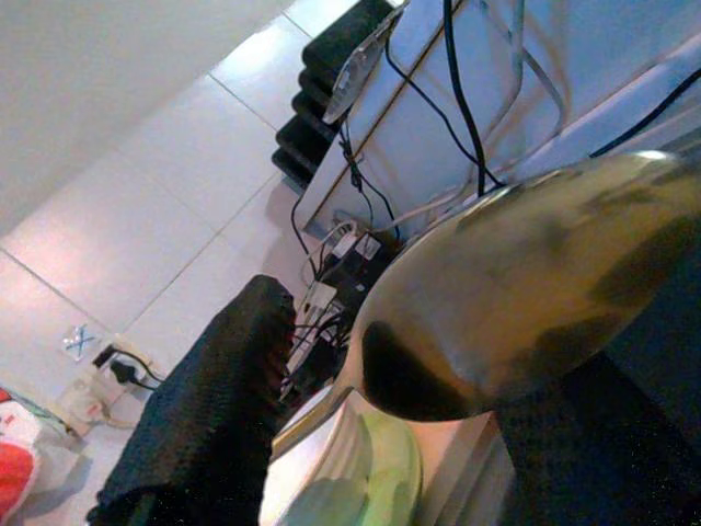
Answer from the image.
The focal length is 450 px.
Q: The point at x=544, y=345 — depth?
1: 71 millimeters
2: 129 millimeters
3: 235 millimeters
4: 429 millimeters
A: 1
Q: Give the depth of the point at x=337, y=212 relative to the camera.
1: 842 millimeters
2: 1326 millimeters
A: 1
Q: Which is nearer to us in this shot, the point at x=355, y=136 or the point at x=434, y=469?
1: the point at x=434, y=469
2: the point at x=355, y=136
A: 1
